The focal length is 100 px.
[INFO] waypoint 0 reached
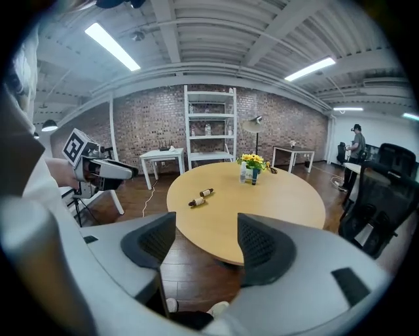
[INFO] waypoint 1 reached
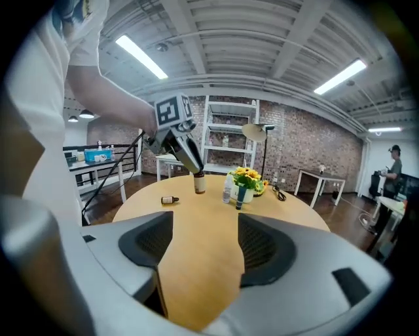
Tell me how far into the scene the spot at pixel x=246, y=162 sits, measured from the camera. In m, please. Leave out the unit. 2.35
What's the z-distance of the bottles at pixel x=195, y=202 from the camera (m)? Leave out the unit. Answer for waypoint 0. 0.44
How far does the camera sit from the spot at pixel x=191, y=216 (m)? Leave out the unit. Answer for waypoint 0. 0.38
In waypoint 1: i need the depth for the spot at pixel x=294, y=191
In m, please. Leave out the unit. 2.19
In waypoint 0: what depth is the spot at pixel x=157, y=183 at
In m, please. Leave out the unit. 2.23
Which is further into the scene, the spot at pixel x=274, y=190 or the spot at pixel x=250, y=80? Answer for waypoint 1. spot at pixel x=250, y=80
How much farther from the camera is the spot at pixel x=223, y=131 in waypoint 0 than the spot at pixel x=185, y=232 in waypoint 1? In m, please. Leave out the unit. 2.22
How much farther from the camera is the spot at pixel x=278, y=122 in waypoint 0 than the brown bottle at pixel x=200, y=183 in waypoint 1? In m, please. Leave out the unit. 2.31
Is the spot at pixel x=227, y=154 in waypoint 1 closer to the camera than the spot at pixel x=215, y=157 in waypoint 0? no
